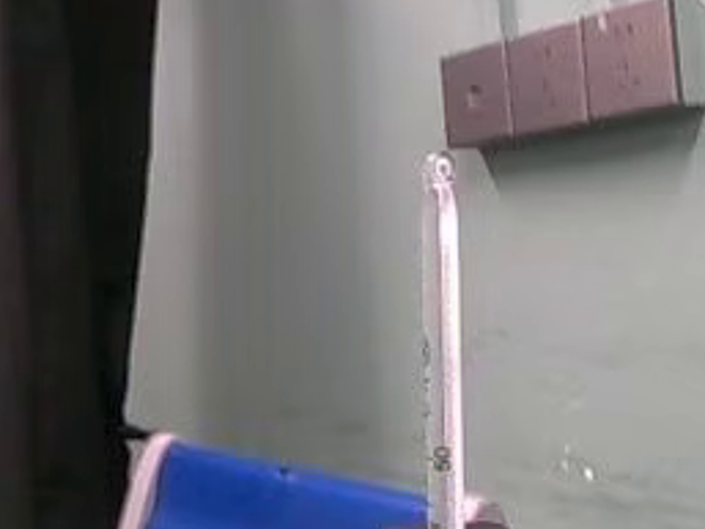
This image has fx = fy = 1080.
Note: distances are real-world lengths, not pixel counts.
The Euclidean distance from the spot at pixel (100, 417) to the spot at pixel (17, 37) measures 392 mm.
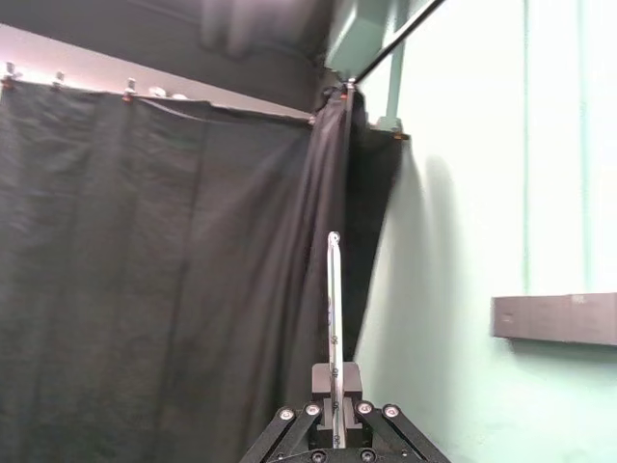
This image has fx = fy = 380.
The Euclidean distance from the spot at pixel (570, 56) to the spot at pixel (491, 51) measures 294 mm.
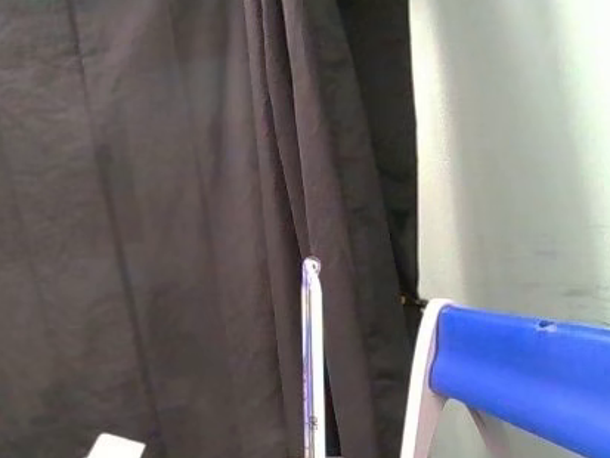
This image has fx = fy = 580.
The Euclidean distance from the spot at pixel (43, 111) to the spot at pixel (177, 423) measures 682 mm.
